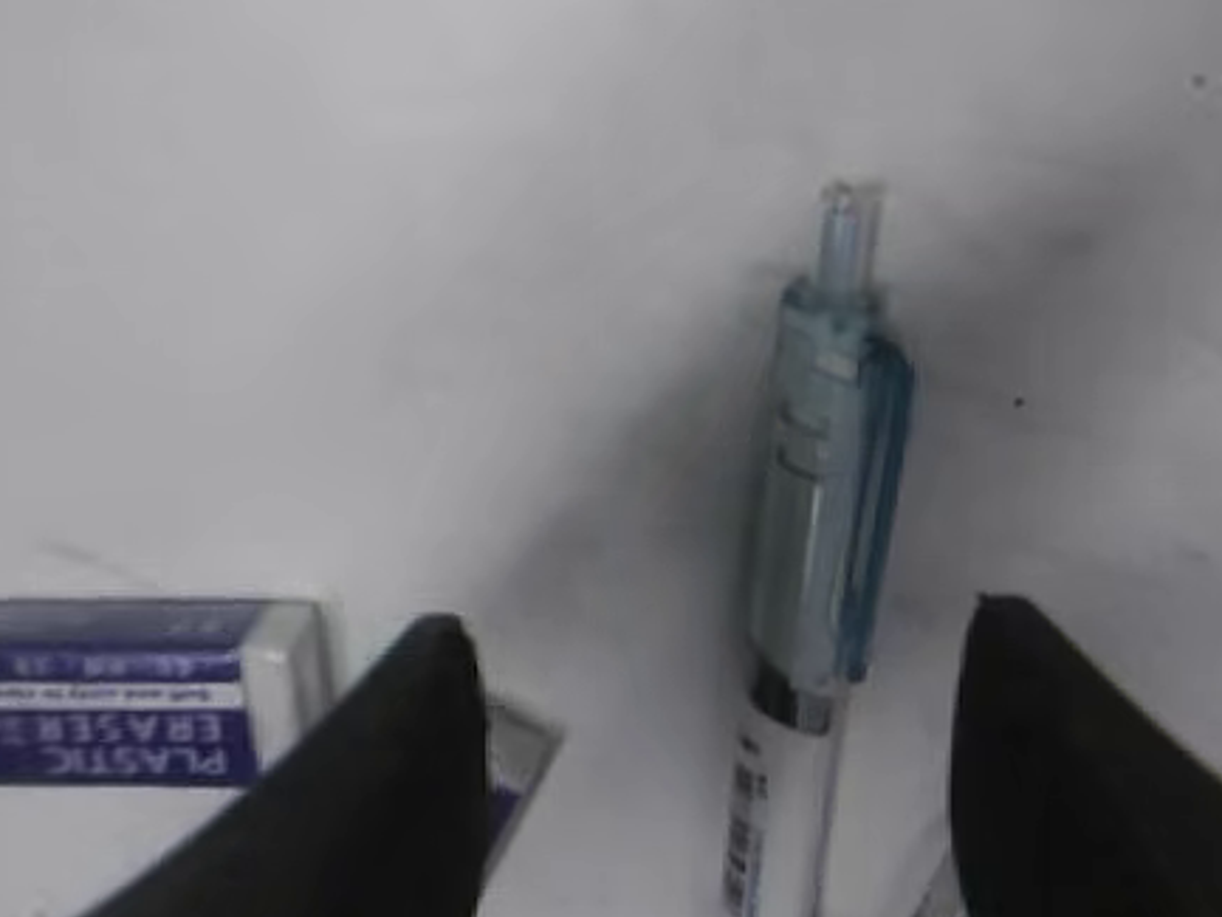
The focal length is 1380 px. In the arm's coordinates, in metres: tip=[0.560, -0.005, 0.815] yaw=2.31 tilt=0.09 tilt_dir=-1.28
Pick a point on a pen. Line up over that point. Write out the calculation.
Pen: at (802, 537)
Spot straight below the gripper: (744, 537)
Gap right in the picture ~ 0.006 m
Gap up in the picture ~ 0.002 m
Picture right, in the arm's axes = (cos(yaw), sin(yaw)) = (cos(2.31), sin(2.31)) = (-0.674, 0.739)
Picture up, in the arm's axes = (-sin(yaw), cos(yaw)) = (-0.739, -0.674)
Move = gap right * picture right + gap up * picture up = 0.006 * (-0.674, 0.739) + 0.002 * (-0.739, -0.674) = (-0.006, 0.003) m
Target = tip + move = (0.560, -0.005) + (-0.006, 0.003) = (0.554, -0.002) m
Distance to move = sqrt((-0.006)**2 + 0.003**2) = 0.007 m
Lined up to begin with (within 0.02 m)? 0.007 < 0.02, so yes
